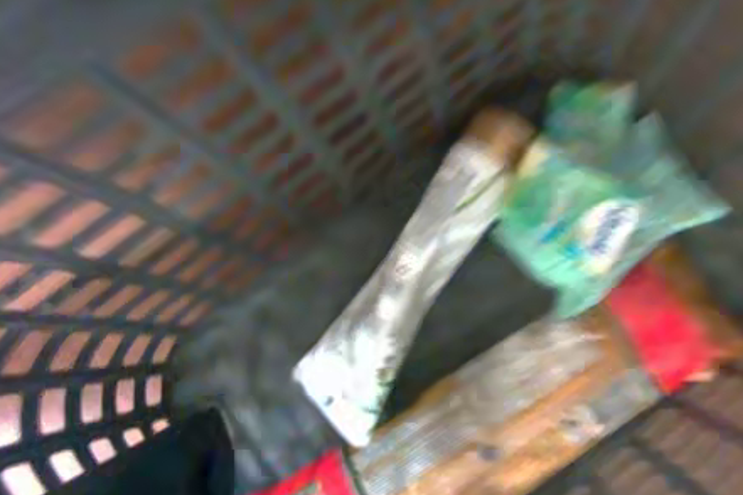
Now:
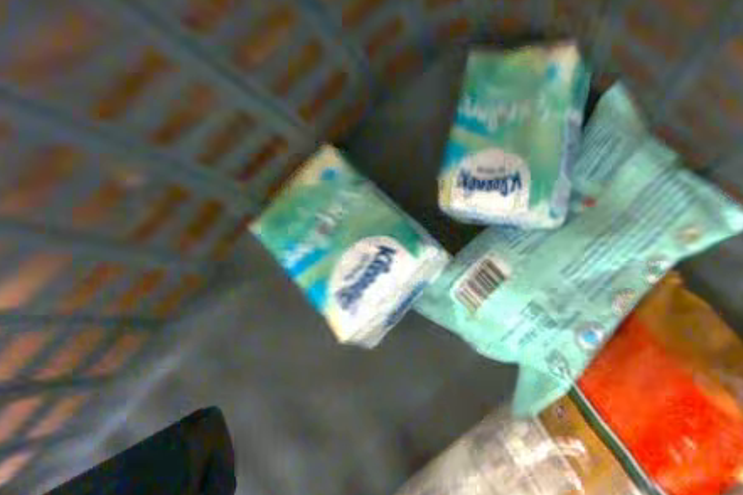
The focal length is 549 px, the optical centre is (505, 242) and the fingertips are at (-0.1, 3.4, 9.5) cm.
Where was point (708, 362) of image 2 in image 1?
[688, 297]
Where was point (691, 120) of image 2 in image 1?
[700, 140]
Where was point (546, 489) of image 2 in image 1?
[579, 360]
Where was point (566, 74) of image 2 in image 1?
[625, 101]
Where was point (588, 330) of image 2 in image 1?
[614, 266]
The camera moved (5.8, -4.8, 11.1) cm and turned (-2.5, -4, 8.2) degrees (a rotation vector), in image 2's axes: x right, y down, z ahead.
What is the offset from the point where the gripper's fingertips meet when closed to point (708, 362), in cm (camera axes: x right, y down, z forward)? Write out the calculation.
In image 1: (688, 297)
Lens distortion: small
Without the rotation = (688, 297) rotated by (2.5, 4, -8.2) degrees = (736, 244)
Disparity in y = 244 - 362 = -118 px
Pixels from centre = 244 - 242 = 2 px
Depth = (focal length × move down - pixels from centre × move ahead) / disparity = (549 × (-4.8) - 2 × 11.1) / (-118) = (-2635.2 - 22.2) / (-118) = -2657.4 / (-118) = 22.5 cm
Right of the camera = (x - centre x) × depth / focal length = (708 - 505) × 22.5 / 549 = 8.3 cm
Down from the camera = (y - centre y) × depth / focal length = (362 - 242) × 22.5 / 549 = 4.9 cm
From the fingertips = (right, down, depth) - fingertips = (8.3, 4.9, 22.5) - (-0.1, 3.4, 9.5) = (8.4, 1.5, 13.0) cm
Between the fingers? no
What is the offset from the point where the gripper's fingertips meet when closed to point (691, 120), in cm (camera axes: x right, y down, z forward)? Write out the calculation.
In image 1: (700, 140)
Lens distortion: small
Without the rotation = (700, 140) rotated by (2.5, 4, -8.2) degrees = (727, 81)
Disparity in y = 81 - 120 = -39 px
Pixels from centre = 81 - 242 = -161 px
Depth = (focal length × move down - pixels from centre × move ahead) / disparity = (549 × (-4.8) - (-161) × 11.1) / (-39) = (-2635.2 - (-1787.1)) / (-39) = -848.1 / (-39) = 21.7 cm
Right of the camera = (x - centre x) × depth / focal length = (691 - 505) × 21.7 / 549 = 7.4 cm
Down from the camera = (y - centre y) × depth / focal length = (120 - 242) × 21.7 / 549 = -4.8 cm
From the fingertips = (right, down, depth) - fingertips = (7.4, -4.8, 21.7) - (-0.1, 3.4, 9.5) = (7.5, -8.2, 12.2) cm
Between the fingers? no
